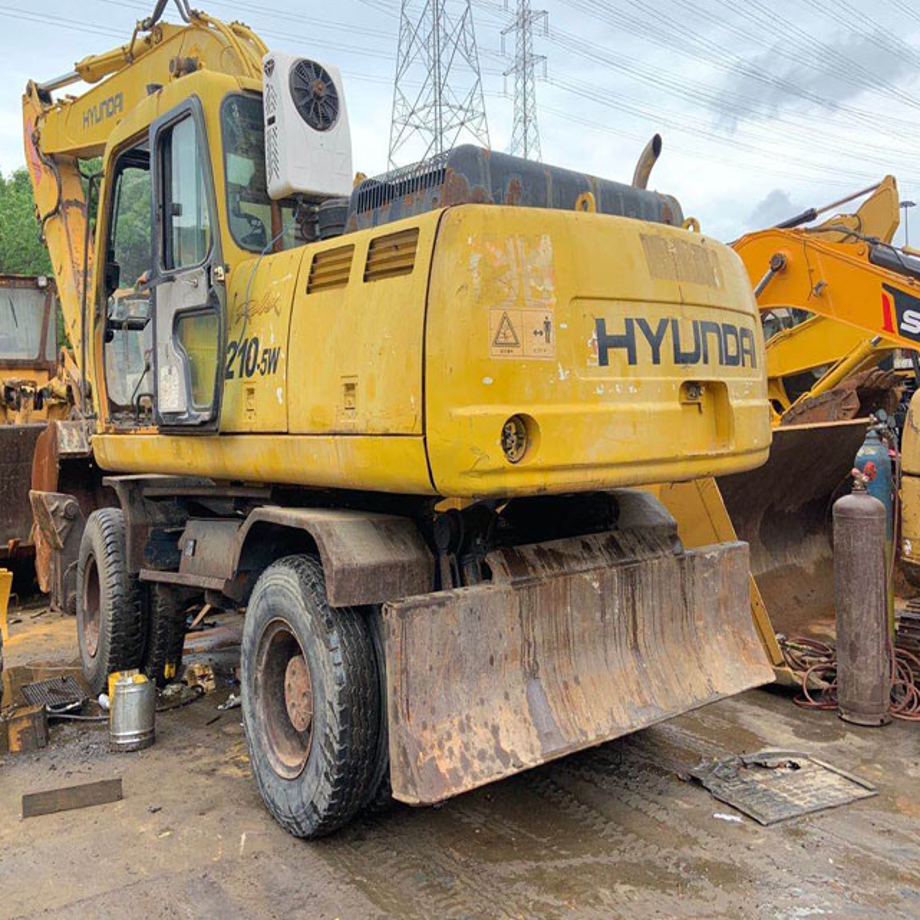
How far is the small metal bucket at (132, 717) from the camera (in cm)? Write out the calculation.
Edge pixels: (131, 671), (131, 752)
Physical size ≈ 39.6 cm
Size in pixels = 752 − 671 = 81 px
Focal length ≈ 940 px
Depth = focal length × physical size / size in pixels = 940 × 39.6 / 81 = 459.6 cm
